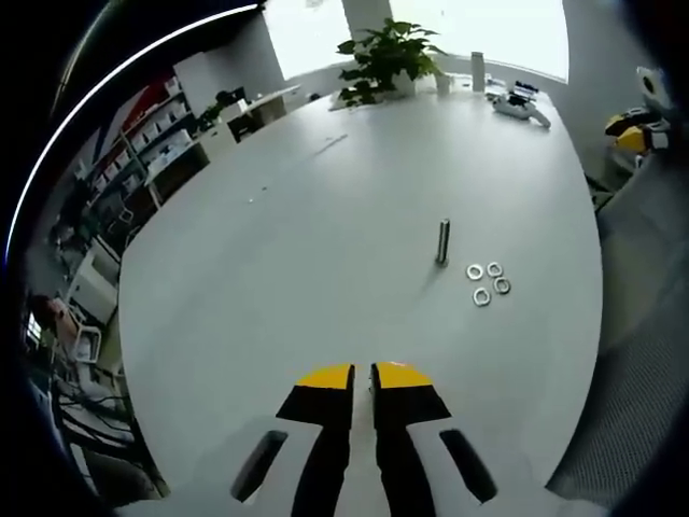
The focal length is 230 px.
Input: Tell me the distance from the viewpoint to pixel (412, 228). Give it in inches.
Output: It's about 11 in away.
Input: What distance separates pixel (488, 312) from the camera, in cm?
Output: Maybe 19 cm.
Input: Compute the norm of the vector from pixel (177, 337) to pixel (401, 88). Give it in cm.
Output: Looks like 102 cm.
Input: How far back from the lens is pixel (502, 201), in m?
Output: 0.28 m.
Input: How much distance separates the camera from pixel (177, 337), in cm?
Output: Depth: 25 cm.
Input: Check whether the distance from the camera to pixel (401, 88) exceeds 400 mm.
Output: yes
